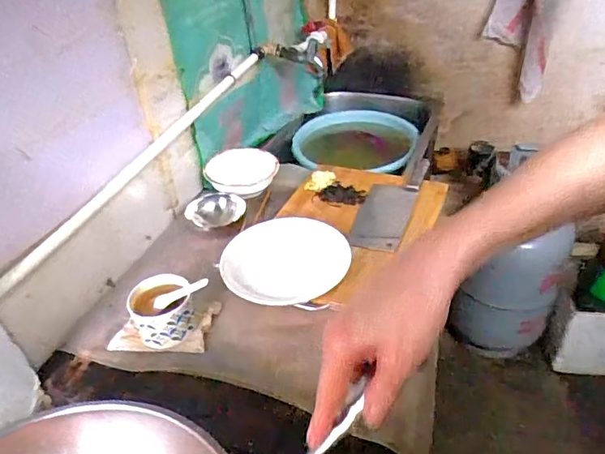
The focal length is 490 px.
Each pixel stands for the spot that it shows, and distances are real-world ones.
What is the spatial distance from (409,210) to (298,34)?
0.571 metres

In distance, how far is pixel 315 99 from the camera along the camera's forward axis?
138.0 centimetres

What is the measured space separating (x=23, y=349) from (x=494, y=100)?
145.5cm

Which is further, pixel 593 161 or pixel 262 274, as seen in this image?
pixel 593 161

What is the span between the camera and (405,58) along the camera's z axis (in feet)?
4.540

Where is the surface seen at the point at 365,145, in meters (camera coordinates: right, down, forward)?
(0.193, -0.250, 1.505)

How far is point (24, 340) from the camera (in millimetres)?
679

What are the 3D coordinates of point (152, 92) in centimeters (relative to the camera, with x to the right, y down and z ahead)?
(-25.9, -23.2, 85.0)

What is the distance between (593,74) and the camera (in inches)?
55.47

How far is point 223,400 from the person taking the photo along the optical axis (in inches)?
25.39

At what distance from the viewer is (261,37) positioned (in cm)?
110.4

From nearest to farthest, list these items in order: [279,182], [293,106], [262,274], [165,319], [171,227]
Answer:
1. [165,319]
2. [262,274]
3. [171,227]
4. [279,182]
5. [293,106]

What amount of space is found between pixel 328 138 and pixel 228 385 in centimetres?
98.4

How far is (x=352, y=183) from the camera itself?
1.000m

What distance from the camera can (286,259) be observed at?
2.603 feet

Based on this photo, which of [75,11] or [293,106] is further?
[293,106]

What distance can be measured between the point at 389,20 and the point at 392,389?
1.418 meters

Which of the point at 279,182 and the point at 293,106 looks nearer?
the point at 279,182

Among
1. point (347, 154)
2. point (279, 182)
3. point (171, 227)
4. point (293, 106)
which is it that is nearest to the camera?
point (171, 227)

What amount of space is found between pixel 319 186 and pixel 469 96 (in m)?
0.793

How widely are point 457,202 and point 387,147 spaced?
268mm

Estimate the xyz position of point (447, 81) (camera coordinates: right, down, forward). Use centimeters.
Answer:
(43.8, -44.1, 148.8)

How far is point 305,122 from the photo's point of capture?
141.5 cm
